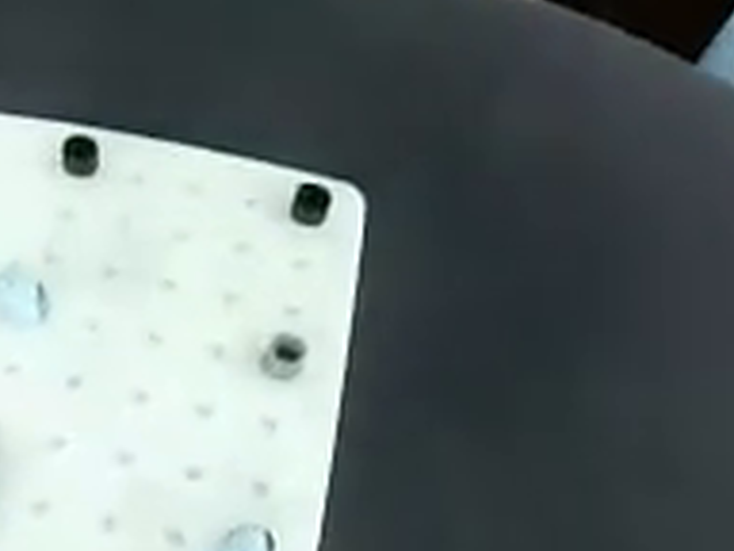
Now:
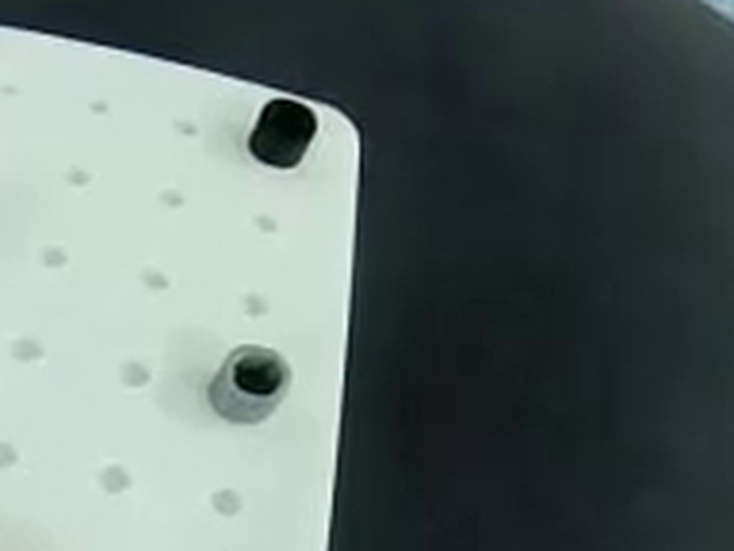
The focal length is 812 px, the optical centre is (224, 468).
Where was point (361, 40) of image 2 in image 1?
[385, 130]
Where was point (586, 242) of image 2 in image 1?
[536, 266]
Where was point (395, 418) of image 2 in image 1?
[382, 382]
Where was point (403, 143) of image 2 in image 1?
[399, 204]
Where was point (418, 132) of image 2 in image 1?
[411, 195]
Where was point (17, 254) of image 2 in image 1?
[147, 283]
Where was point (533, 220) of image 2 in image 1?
[493, 252]
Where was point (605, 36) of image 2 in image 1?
[576, 104]
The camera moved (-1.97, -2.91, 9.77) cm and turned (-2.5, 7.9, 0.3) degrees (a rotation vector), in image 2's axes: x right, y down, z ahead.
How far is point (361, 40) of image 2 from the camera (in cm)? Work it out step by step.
Match in image 1: (385, 130)
Lens distortion: too large to triangulate
Depth ~ 19.8 cm
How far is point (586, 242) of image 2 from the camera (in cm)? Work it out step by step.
Match in image 1: (536, 266)
Lens distortion: too large to triangulate
Depth ~ 19.7 cm
